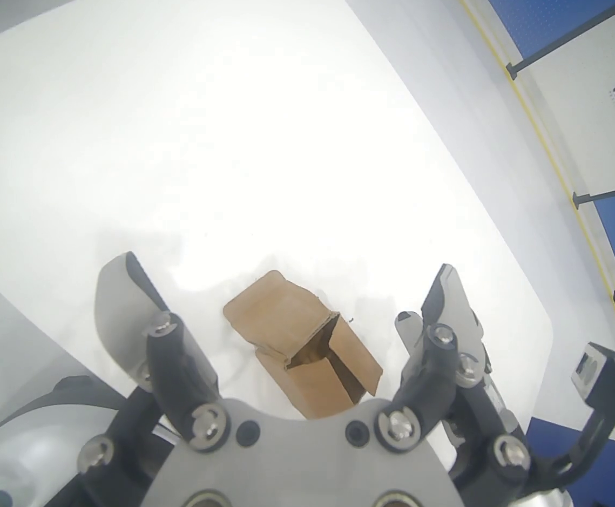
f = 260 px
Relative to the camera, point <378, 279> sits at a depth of 37 cm.
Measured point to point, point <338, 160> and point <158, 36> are 26 cm apart.
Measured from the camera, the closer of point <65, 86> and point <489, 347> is point <65, 86>.
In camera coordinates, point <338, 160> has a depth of 37 cm.
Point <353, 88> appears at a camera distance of 40 cm.
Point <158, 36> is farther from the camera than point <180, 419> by 21 cm.
